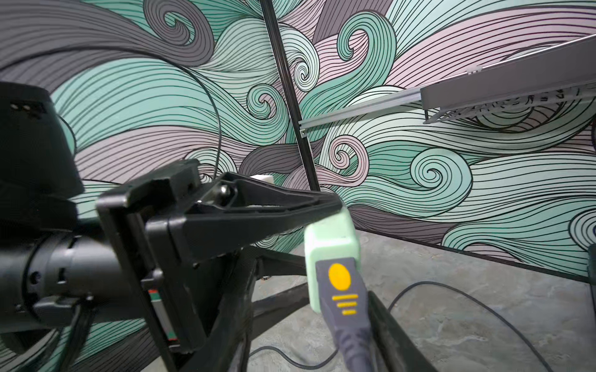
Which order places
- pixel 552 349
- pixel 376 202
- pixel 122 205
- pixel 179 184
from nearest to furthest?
pixel 122 205 → pixel 179 184 → pixel 552 349 → pixel 376 202

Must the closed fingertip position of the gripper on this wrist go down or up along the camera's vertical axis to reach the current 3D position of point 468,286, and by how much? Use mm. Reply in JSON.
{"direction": "down", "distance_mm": 152}

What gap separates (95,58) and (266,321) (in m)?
0.628

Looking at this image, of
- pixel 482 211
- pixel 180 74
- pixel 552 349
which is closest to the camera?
pixel 552 349

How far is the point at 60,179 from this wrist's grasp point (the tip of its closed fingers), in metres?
0.138

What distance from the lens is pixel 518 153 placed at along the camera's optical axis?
42.3 centimetres

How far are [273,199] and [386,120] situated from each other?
0.541 m

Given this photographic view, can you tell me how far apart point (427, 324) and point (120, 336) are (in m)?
0.684

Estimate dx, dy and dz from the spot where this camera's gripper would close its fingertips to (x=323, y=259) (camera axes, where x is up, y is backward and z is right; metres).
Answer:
(0.021, 0.008, 0.008)

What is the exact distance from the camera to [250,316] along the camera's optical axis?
97 mm

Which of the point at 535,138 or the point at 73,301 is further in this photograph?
the point at 535,138

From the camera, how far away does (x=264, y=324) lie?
110mm

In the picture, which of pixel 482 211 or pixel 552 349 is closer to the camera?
pixel 552 349

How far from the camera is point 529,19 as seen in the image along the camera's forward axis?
0.347m

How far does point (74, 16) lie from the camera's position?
0.424 m

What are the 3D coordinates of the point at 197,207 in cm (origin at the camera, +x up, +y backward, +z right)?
(-1.0, -9.2, -4.6)

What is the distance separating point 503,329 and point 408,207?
1.037 ft

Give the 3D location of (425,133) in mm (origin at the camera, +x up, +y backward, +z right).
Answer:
(118, -523, 305)

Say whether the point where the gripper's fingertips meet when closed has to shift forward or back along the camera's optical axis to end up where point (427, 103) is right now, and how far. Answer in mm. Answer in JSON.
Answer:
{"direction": "forward", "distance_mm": 269}

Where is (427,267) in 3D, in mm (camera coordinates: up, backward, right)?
(-193, -514, 305)

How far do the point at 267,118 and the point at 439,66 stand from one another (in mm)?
498

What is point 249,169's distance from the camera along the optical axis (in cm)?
69.2

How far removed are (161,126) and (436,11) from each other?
0.664 metres

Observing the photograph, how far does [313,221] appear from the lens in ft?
0.332

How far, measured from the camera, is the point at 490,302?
0.400 metres

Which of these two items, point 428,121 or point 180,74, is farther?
point 180,74

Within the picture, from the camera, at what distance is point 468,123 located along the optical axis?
18.05 inches
